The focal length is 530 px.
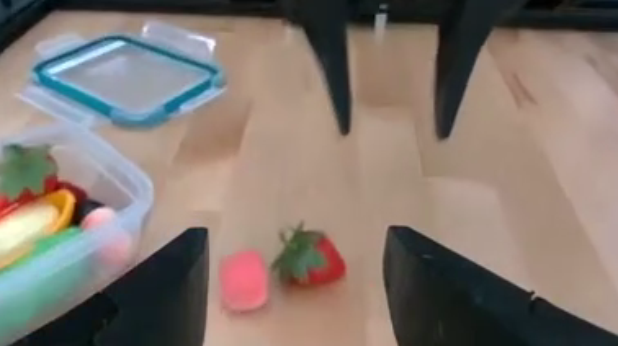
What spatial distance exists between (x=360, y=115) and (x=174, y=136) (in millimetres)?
160

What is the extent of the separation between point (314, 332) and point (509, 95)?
0.329 m

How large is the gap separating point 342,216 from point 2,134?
285 mm

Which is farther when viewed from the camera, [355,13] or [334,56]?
[355,13]

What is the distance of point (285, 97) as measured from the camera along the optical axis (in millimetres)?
486

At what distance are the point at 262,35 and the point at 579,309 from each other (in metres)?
0.420

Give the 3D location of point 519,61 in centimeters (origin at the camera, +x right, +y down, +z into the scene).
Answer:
(21.3, -11.6, 57.3)

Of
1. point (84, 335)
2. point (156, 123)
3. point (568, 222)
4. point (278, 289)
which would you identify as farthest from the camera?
point (156, 123)

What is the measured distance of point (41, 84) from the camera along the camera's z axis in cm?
47.2

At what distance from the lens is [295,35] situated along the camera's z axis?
0.601 meters

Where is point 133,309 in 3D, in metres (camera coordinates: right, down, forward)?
(-0.023, 0.018, 0.068)

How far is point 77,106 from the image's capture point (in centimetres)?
44.6

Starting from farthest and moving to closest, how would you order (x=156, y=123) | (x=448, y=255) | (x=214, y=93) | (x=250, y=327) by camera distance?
(x=214, y=93), (x=156, y=123), (x=250, y=327), (x=448, y=255)

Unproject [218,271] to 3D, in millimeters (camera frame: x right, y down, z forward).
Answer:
(-54, 58, 309)

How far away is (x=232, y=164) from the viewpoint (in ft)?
1.304

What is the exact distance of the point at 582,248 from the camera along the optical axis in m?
0.349

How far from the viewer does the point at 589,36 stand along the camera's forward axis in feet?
2.087

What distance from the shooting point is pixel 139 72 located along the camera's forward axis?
19.59 inches

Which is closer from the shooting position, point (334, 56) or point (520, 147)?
point (334, 56)

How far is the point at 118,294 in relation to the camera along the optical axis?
72 millimetres

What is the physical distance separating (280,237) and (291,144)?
0.107 metres

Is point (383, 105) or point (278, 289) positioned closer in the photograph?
point (278, 289)

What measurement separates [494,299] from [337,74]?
202 millimetres
